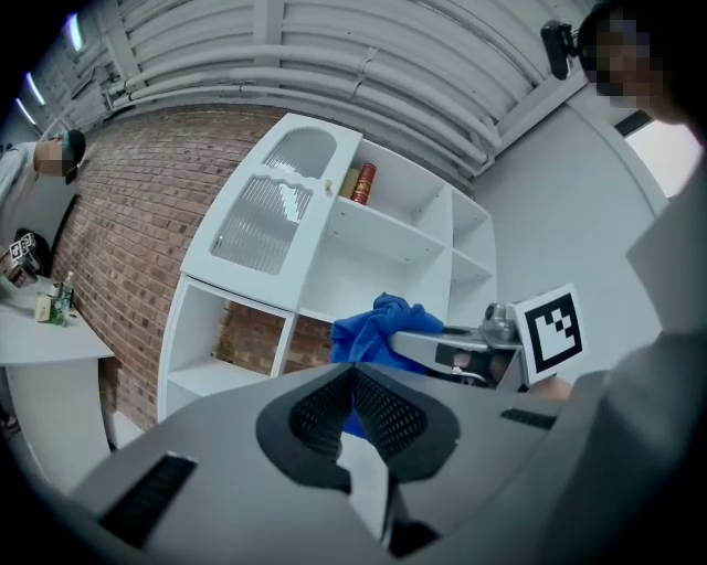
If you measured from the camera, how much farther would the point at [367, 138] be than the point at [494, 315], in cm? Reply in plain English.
The camera's distance to the point at [367, 138] is greater than its distance to the point at [494, 315] by 81.2 cm.

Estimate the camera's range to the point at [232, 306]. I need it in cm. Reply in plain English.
From the viewpoint of this photo, the point at [232, 306] is 57.8 cm away.

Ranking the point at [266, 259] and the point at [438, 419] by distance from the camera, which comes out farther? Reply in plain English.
Between the point at [266, 259] and the point at [438, 419], the object deeper in the scene is the point at [266, 259].

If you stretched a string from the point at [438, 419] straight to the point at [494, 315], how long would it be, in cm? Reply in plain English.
The point at [438, 419] and the point at [494, 315] are 15.8 cm apart.

